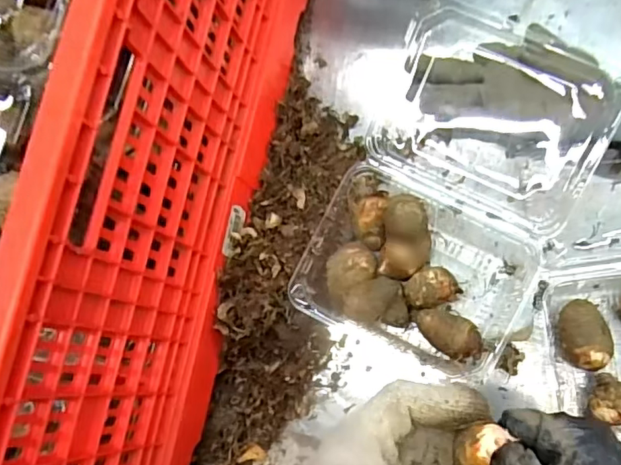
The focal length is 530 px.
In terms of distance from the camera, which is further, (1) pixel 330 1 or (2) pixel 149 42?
(1) pixel 330 1

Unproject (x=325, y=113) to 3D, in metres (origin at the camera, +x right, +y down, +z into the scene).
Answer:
(0.018, -0.105, 0.507)

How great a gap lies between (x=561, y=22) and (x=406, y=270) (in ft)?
0.873

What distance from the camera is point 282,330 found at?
460 mm

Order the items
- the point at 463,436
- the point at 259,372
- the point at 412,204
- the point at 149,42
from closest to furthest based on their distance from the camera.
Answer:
the point at 463,436
the point at 149,42
the point at 412,204
the point at 259,372

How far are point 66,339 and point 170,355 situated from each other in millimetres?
113

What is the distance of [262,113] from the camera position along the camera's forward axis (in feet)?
1.610

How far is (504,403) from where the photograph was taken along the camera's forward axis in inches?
16.04

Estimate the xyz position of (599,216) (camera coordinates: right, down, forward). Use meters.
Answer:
(0.249, -0.015, 0.427)

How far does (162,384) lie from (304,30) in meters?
0.350

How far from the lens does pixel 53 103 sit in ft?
0.950

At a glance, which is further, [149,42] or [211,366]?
[211,366]

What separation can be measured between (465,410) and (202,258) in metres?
0.263

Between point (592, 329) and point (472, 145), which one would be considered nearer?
point (592, 329)

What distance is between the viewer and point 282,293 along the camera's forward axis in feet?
1.462

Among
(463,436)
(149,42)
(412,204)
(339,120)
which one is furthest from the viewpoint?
(339,120)

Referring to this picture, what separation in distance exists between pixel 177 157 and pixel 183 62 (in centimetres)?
6.3

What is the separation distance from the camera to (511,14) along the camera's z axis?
490 millimetres

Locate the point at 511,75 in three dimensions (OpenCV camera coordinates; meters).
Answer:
(0.176, -0.134, 0.459)

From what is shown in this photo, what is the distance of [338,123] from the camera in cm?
50.6

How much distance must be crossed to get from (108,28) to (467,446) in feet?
0.900

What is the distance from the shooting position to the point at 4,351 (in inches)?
10.41

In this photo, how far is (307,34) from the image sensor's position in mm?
543
